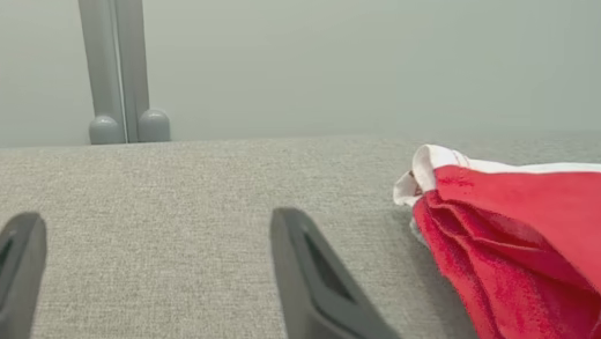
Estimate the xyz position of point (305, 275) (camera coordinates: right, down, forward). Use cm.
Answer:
(0.1, 1.7, 9.4)

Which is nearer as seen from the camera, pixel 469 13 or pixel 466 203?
pixel 466 203

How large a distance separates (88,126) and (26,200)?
1.230 feet

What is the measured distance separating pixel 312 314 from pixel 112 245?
0.626ft

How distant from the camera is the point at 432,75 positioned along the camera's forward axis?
725 millimetres

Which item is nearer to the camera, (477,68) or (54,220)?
(54,220)

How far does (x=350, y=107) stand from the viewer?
717 millimetres

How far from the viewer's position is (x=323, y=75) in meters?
0.690

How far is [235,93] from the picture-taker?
673 millimetres

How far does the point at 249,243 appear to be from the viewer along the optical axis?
27.1cm

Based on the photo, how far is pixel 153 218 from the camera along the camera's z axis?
28.0 cm

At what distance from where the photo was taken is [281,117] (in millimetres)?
701

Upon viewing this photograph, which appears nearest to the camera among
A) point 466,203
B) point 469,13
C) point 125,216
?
point 466,203

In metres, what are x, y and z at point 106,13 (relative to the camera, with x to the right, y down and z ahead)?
(-0.204, -0.170, 0.592)

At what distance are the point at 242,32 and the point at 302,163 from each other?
33.9 centimetres

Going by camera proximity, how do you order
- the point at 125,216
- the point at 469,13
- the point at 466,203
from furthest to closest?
the point at 469,13
the point at 125,216
the point at 466,203

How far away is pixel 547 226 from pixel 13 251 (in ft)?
0.594

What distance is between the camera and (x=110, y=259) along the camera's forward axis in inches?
9.74

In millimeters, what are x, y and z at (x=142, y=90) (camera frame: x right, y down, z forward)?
(-177, -91, 639)

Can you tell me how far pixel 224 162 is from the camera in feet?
1.119

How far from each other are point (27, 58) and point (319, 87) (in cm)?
33.8

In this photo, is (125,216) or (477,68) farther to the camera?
(477,68)

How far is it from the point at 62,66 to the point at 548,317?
1.794 ft
